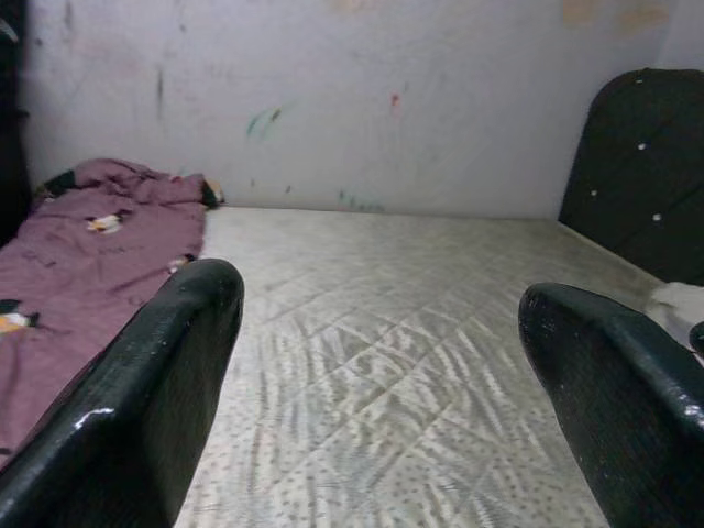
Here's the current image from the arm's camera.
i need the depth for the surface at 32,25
Around 122.0 centimetres.
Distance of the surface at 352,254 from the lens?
Around 122.1 centimetres.
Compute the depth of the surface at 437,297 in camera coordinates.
Around 104.3 centimetres.
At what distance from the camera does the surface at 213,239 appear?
Around 121.5 centimetres.
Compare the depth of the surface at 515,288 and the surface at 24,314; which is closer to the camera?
The surface at 24,314.
